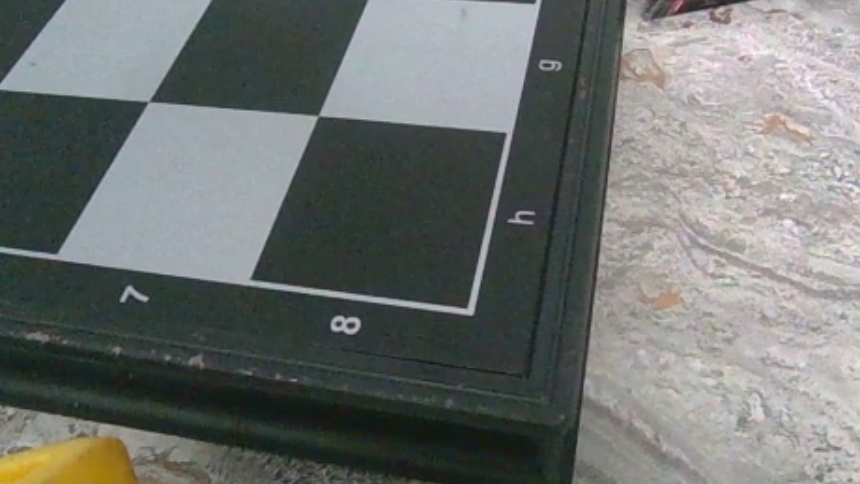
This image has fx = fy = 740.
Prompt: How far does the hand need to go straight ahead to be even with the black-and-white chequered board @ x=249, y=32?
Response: 10.3 cm.

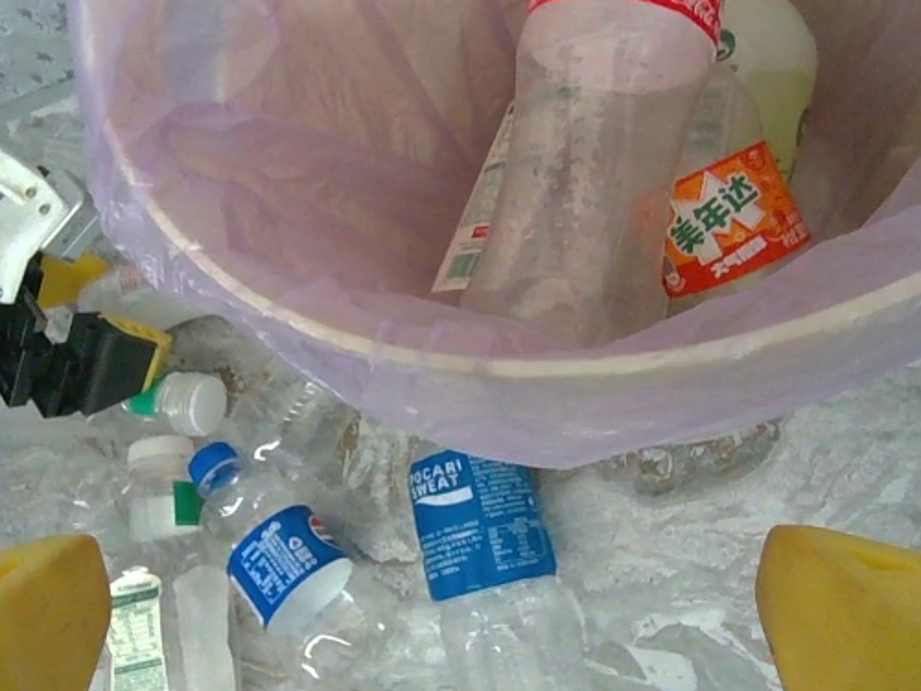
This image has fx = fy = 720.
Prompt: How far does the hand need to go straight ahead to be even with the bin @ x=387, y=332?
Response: 4.7 cm.

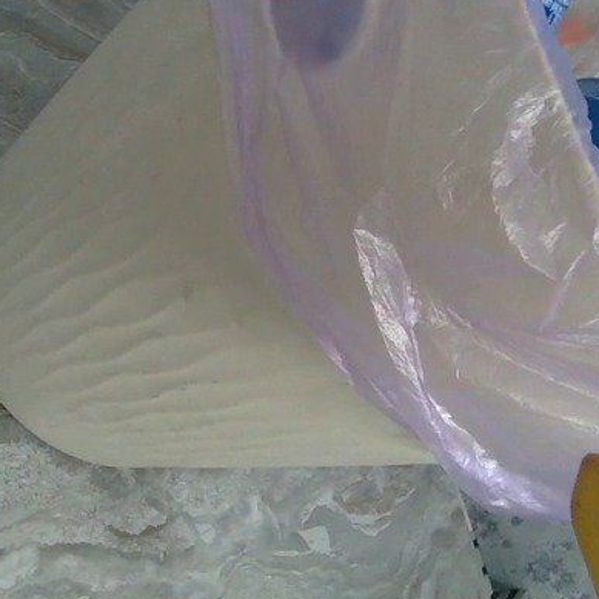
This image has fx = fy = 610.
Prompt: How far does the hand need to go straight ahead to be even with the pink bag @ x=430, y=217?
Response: 3.8 cm.

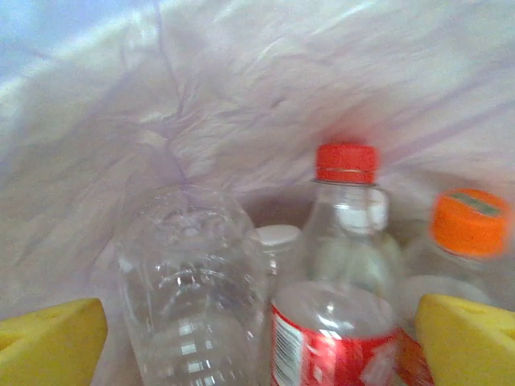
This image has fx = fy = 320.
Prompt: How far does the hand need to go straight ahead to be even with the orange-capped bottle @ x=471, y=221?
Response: 5.0 cm.

